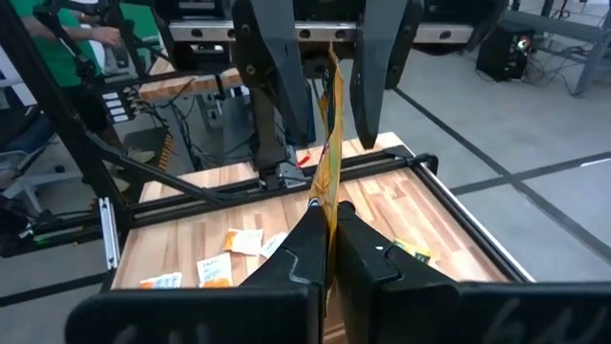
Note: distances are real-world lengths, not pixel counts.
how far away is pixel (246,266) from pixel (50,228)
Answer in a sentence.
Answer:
It's about 51.8 cm.
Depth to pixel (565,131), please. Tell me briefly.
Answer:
Depth: 233.0 cm.
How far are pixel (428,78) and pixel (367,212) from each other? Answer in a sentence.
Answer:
They're about 316.6 cm apart.
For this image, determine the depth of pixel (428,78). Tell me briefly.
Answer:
Close to 341.5 cm.
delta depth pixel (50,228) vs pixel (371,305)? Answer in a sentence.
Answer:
Pixel (50,228) is 68.3 cm farther back.
